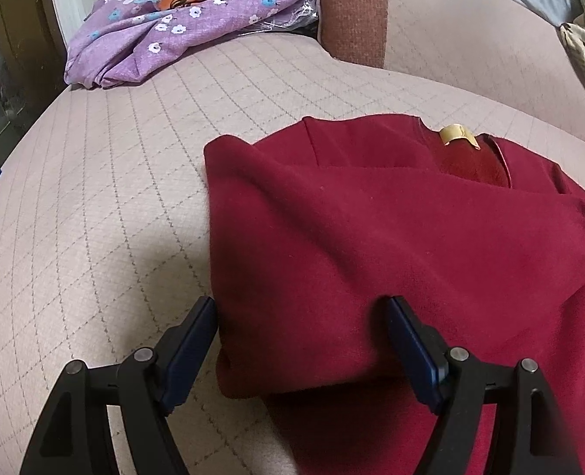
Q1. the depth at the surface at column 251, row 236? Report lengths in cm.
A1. 13.3

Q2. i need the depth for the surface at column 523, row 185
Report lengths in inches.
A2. 7.0

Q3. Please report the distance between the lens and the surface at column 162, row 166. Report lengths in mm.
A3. 188

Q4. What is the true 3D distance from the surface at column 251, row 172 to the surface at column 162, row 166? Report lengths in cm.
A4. 9.4

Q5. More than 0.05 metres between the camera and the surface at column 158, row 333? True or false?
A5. True.

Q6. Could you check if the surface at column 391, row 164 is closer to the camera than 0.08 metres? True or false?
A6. False.

